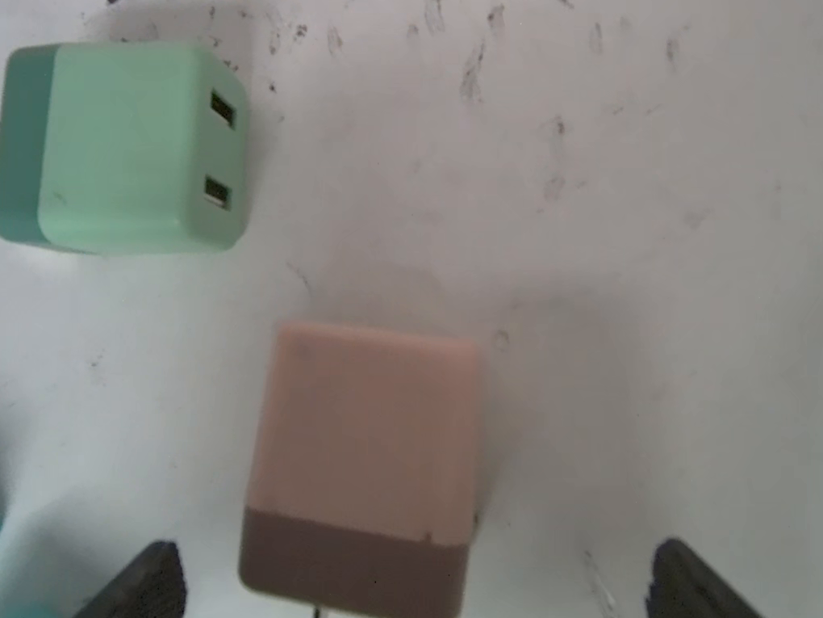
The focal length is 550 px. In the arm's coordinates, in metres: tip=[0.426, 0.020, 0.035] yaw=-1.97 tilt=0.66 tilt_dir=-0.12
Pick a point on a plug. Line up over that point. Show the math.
Plug: pixel (366, 468)
Spot straight below the gripper: (411, 566)
Error right in the picture: about -0.008 m
Error up in the picture: about 0.015 m
Picture right, in the arm's axes = (cos(yaw), sin(yaw)) = (cos(-1.97), sin(-1.97)) = (-0.389, -0.921)
Picture up, in the arm's axes = (-sin(yaw), cos(yaw)) = (0.921, -0.389)
Move = error right * picture right + error up * picture up = -0.008 * (-0.389, -0.921) + 0.015 * (0.921, -0.389) = (0.017, 0.002) m
Goal = tip + move = (0.426, 0.020) + (0.017, 0.002) = (0.443, 0.022) m
Distance to move = sqrt(0.017^2 + 0.002^2) = 0.017 m
Lined up before the move (within 0.02 m)? 0.017 < 0.02, so yes
